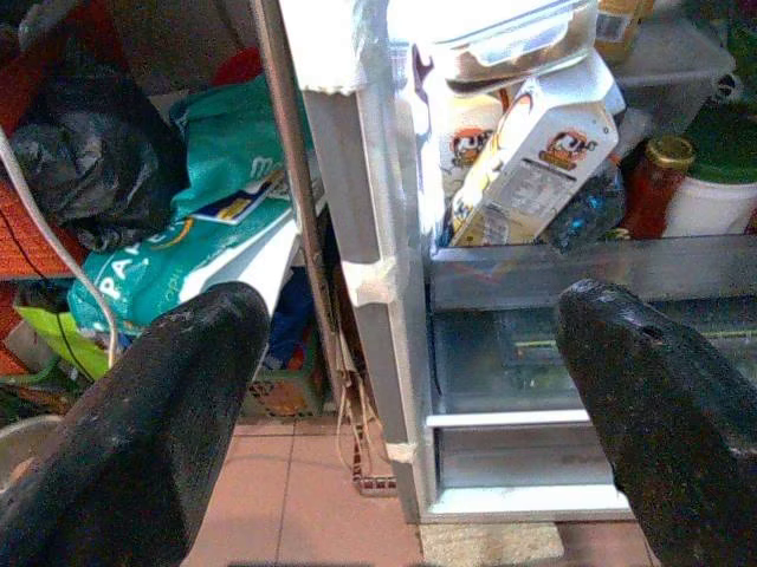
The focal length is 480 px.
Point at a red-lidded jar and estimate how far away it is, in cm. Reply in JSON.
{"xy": [666, 162], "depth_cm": 38.7}
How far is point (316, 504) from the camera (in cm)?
79.1
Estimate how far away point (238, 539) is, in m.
0.773
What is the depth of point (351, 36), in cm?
18.4
